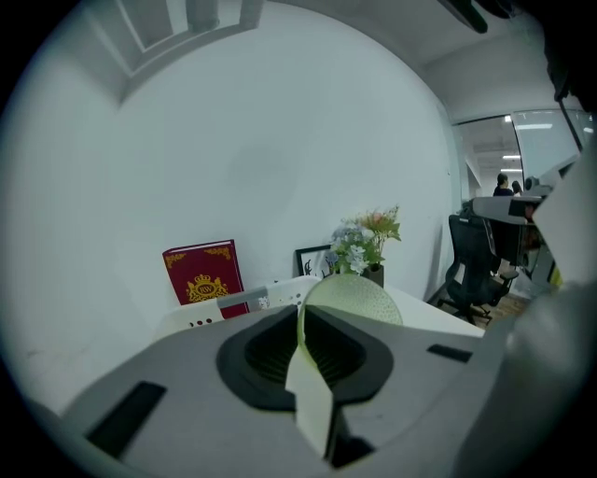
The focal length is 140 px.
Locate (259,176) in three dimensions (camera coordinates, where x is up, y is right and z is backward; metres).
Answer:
(0.180, -0.124, -0.396)

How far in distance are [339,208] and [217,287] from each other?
1.509ft

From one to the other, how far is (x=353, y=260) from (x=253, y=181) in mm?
370

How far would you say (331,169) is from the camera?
18.70 inches

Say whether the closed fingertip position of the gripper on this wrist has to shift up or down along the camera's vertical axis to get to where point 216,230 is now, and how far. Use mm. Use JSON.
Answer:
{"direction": "up", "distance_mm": 72}

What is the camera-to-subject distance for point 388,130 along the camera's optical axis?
22.24 inches

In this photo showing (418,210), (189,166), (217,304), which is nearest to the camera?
(217,304)

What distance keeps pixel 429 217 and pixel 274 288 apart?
117.0 cm

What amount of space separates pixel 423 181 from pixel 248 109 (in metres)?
1.08

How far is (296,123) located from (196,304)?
1.826 ft

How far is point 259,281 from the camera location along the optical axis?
0.44 meters

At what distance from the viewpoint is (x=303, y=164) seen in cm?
43.6

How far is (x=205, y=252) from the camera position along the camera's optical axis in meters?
0.28

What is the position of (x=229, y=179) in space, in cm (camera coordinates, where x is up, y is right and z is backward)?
(16.5, -20.6, -36.8)

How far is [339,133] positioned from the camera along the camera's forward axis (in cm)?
46.3

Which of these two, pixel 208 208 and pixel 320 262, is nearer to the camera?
pixel 208 208

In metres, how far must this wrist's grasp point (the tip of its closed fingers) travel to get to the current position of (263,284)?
0.38

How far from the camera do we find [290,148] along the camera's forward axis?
1.354ft

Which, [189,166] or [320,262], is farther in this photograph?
[320,262]

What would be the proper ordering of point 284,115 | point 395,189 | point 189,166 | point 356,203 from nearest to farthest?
point 189,166 < point 284,115 < point 356,203 < point 395,189

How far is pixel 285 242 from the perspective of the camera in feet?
1.49

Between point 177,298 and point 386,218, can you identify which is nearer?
point 177,298

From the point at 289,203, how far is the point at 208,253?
274 millimetres

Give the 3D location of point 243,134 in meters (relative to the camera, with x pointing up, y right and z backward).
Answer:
(0.309, -0.173, -0.356)

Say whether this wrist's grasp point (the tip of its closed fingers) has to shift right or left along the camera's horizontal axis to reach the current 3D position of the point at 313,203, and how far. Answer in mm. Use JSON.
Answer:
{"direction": "right", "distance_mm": 36}

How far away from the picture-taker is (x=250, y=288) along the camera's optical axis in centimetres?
42.8

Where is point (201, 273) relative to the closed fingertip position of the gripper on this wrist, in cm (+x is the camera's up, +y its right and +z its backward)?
(-3.1, -23.8, -16.9)
